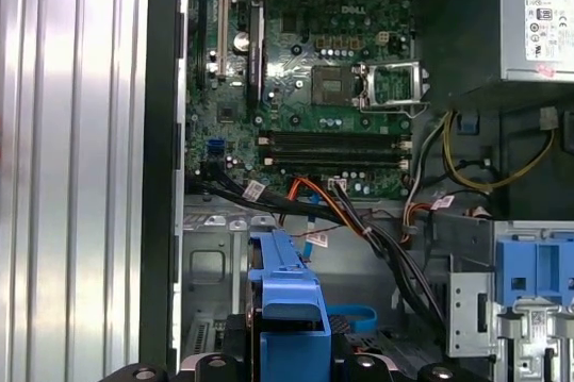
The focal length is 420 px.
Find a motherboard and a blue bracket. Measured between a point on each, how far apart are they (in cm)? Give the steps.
Motherboard: pixel (302, 73), depth ≈ 44.7 cm
Blue bracket: pixel (555, 268), depth ≈ 30.0 cm
Offset across the image ≈ 24.0 cm
Depth offset = 44.7 − 30.0 = 14.7 cm
Total distance = √(offset across the image² + depth offset²) = √(24.0² + 14.7²) = 28.1 cm
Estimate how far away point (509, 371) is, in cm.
30.5
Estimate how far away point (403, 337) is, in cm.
45.0
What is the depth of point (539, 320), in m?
0.305
